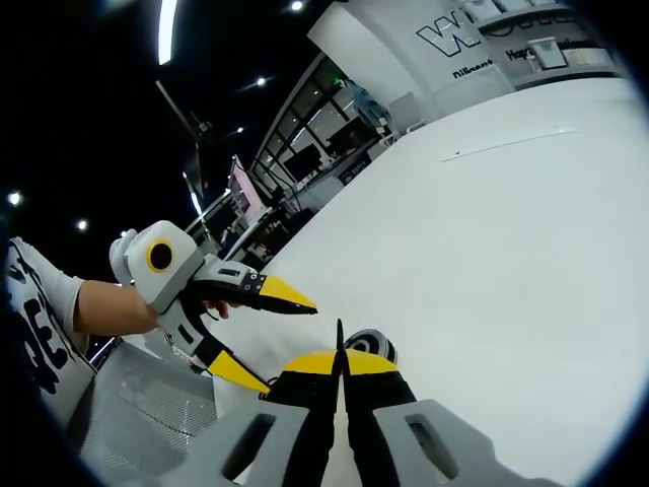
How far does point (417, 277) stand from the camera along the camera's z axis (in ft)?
0.619

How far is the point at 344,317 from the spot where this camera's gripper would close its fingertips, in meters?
0.092

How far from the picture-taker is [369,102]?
1.828 m

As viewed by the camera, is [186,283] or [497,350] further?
[186,283]

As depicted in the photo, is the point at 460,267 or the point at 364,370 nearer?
the point at 364,370

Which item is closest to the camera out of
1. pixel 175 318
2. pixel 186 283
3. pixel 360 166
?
pixel 175 318

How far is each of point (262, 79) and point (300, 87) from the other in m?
0.684

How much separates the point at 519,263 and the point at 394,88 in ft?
7.956

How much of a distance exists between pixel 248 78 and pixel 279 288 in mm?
3658

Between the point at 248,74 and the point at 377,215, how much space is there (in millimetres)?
3487

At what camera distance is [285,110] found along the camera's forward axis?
330.9 centimetres

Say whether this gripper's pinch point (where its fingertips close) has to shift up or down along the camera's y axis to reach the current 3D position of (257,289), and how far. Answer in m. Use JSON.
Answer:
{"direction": "up", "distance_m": 0.029}

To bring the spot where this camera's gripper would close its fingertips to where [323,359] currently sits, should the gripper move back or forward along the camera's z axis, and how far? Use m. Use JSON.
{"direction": "back", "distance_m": 0.037}

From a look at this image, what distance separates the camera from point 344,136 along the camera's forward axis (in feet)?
7.882

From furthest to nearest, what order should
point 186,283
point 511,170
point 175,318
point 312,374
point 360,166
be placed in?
point 360,166
point 511,170
point 186,283
point 175,318
point 312,374

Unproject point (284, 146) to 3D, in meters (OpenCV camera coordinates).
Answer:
(-1.043, -2.168, 4.082)

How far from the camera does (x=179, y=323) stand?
0.145 meters

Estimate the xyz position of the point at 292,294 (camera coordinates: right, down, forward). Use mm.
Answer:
(-33, 35, 165)

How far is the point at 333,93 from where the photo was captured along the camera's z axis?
2740 mm

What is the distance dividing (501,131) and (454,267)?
0.362 m

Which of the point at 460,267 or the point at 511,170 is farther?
the point at 511,170

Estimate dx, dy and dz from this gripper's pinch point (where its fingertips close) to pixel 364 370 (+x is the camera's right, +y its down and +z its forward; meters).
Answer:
(0.009, -0.010, -0.045)

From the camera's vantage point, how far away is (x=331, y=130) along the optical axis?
326.8 cm

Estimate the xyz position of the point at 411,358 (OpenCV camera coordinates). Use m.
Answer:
(0.053, 0.075, 0.128)

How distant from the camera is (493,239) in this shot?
5.97 inches

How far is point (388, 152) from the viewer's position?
808mm

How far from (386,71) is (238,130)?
9.451 feet
